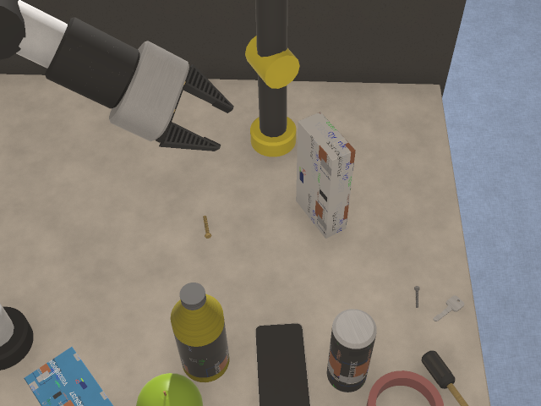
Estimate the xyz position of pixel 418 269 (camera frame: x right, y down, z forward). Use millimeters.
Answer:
(221, 100, 1008)

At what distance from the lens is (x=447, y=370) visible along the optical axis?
34.70 inches

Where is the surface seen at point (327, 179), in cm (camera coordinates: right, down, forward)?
(8.0, -3.3, 94.5)

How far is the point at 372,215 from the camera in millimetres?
1073

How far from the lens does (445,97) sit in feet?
7.709

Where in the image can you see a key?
(450, 307)

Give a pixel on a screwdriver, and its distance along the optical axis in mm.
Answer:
(441,374), 877 mm

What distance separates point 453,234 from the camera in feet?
3.434

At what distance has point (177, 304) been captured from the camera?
32.07 inches

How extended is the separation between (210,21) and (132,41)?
154mm

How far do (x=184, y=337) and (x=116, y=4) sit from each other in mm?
640

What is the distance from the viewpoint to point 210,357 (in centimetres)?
84.7

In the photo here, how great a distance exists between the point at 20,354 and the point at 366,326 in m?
0.471

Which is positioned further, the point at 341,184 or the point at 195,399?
the point at 341,184

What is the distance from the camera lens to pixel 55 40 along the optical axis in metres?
0.657

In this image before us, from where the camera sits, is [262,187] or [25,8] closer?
[25,8]

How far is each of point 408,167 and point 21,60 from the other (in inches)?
29.43

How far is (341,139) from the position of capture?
0.927m
